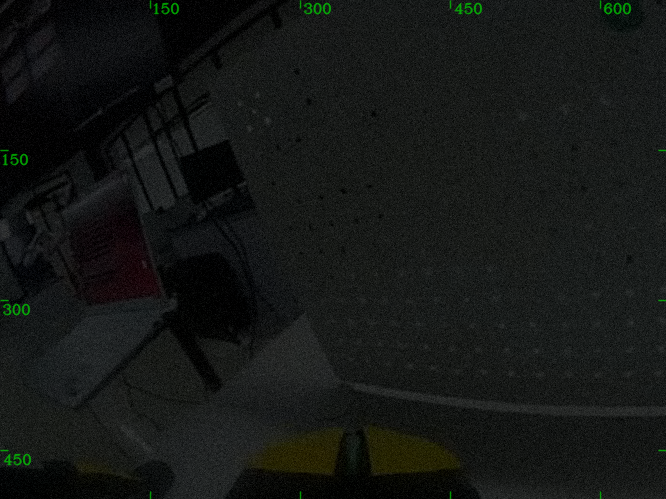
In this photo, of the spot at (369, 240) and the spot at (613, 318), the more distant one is the spot at (369, 240).
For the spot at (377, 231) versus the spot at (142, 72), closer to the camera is the spot at (377, 231).
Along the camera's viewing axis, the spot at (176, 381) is 2.234 m out.
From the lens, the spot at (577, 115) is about 0.192 m away.
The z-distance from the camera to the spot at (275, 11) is 3.563 m.
